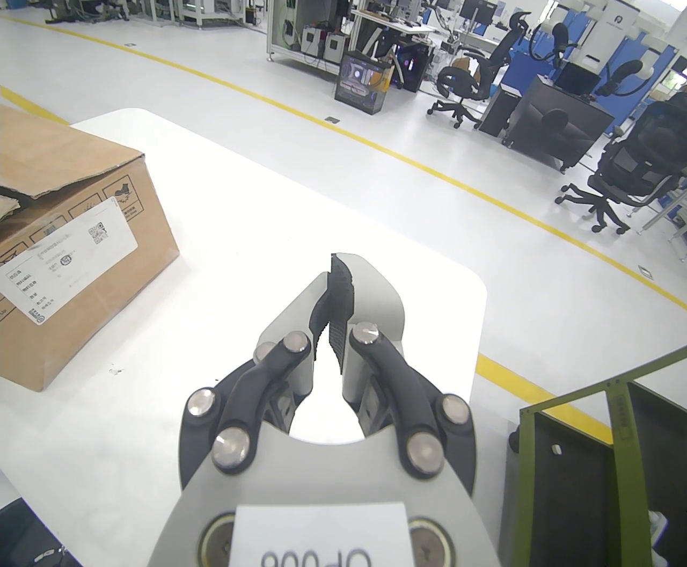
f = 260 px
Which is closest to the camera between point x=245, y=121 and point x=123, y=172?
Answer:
Point x=123, y=172.
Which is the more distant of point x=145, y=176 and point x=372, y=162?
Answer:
Point x=372, y=162.
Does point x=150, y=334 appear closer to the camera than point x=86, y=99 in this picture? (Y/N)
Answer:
Y.
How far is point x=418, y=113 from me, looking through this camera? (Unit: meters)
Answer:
2.90 metres.
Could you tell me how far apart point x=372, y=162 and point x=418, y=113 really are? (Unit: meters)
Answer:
1.52 metres.
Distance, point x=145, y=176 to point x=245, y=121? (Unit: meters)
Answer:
2.08 metres.
